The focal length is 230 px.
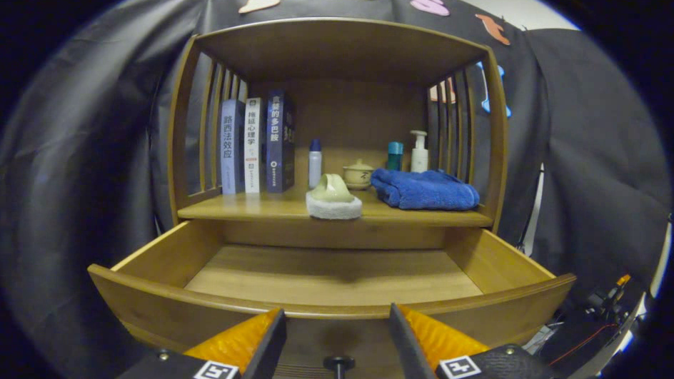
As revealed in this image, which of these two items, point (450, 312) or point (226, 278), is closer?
point (450, 312)

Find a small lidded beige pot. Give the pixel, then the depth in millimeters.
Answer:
(358, 175), 553 millimeters

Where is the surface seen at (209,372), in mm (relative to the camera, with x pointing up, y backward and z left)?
(-74, -49, 48)

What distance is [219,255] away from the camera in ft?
1.364

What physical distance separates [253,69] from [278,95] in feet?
0.487

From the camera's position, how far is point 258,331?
0.098 metres

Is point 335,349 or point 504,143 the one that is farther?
point 504,143

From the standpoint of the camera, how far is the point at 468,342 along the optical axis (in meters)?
0.076

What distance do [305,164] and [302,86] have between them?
279 millimetres

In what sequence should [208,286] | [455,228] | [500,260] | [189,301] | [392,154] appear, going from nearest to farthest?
[189,301]
[500,260]
[208,286]
[455,228]
[392,154]

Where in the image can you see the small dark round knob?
(339, 365)

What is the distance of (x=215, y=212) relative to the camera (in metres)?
0.326

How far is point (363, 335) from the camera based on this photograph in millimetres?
127

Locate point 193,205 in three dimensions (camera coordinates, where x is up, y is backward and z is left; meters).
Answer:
(-0.024, -0.360, 0.254)

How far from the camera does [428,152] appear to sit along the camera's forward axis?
0.628 meters

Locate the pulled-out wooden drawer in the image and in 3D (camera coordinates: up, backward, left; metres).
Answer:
(175, 305), at (-0.097, -0.126, 0.127)

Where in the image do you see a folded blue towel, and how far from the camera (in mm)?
(424, 189), 372 mm

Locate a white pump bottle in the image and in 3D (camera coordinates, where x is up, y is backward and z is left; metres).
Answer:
(419, 152), at (0.118, -0.585, -0.215)

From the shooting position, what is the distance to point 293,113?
604 millimetres

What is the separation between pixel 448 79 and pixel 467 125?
16.5cm

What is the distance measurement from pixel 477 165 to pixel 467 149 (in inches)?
14.69

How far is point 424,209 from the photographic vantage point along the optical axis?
0.378 metres

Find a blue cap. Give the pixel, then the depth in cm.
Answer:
[315,146], 56.7 cm
